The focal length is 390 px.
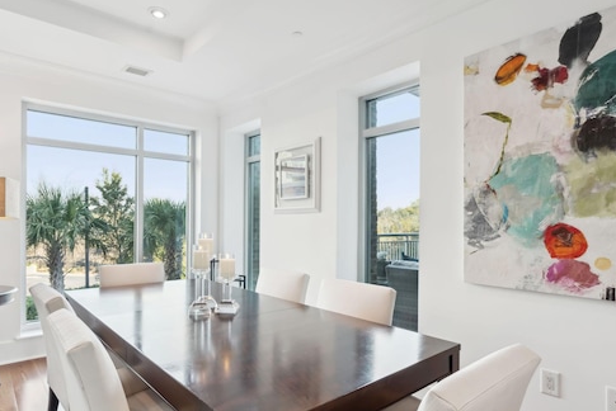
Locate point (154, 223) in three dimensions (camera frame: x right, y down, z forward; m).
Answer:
(-1.77, 0.22, 4.30)

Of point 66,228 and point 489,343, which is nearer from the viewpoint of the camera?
point 489,343

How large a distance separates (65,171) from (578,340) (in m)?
4.29

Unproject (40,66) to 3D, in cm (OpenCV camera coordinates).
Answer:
(-238, -123, 333)

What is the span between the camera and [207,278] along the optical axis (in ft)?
6.53

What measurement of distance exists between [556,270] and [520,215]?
1.08 ft

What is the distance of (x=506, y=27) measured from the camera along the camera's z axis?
228 centimetres

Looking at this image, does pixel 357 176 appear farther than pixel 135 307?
Yes

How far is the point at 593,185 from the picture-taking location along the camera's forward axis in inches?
74.5

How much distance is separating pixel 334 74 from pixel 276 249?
1.70 m

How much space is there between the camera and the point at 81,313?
6.25ft

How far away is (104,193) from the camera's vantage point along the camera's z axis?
156 inches

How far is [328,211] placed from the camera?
329 centimetres

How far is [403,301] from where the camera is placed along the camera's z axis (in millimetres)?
2942

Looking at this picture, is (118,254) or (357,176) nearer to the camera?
(357,176)

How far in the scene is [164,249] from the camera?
14.3ft

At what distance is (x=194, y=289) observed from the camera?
98.2 inches

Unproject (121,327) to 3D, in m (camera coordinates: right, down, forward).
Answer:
(-0.79, 0.52, 1.56)

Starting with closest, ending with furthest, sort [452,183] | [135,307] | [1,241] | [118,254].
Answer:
[135,307] < [452,183] < [1,241] < [118,254]

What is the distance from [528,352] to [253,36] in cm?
272

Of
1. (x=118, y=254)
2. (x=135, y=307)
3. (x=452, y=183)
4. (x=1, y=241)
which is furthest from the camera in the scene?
(x=118, y=254)

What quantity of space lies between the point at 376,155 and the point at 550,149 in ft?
4.67

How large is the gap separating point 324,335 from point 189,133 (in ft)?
12.4
